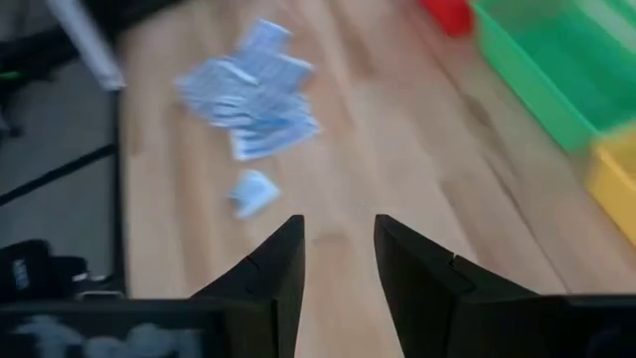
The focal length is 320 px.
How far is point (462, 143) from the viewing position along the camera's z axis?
28.4 centimetres

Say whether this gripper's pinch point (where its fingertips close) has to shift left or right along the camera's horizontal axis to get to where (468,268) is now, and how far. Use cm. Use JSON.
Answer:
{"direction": "right", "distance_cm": 2.1}

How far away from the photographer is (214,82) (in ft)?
1.257

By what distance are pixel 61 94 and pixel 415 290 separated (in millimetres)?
2637

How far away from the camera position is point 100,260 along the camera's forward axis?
34.3 cm

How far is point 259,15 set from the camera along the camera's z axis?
1.389 ft

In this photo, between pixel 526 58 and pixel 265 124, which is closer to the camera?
pixel 526 58

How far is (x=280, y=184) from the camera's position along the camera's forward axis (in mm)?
319

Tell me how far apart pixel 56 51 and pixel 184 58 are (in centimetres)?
25.8

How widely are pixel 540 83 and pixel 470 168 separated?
80 mm

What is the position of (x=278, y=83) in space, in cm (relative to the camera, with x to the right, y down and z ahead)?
(-4.3, -10.6, 36.4)

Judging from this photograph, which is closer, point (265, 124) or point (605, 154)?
point (605, 154)

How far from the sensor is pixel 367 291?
26.0 cm

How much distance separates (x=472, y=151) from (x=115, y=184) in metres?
0.390

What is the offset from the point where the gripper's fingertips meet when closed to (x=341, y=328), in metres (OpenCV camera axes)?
(0.009, 0.101, 0.146)

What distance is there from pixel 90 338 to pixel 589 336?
5.7cm

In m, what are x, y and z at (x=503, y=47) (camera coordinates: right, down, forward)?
(0.150, -0.105, 0.259)

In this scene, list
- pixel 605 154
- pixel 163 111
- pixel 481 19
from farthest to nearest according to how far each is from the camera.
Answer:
pixel 163 111 → pixel 481 19 → pixel 605 154

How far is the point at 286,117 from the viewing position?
1.124 ft

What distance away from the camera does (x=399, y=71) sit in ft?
1.083

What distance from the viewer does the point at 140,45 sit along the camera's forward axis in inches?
18.71

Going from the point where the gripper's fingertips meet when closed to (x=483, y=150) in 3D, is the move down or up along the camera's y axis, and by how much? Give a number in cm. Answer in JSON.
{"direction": "up", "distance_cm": 4.1}

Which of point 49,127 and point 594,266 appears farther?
point 49,127

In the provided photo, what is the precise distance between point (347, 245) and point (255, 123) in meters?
0.163

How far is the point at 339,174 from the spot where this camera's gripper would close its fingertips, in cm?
19.8

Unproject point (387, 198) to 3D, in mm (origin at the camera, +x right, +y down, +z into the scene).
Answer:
(61, 19, 284)

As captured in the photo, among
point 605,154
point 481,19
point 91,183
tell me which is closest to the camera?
point 605,154
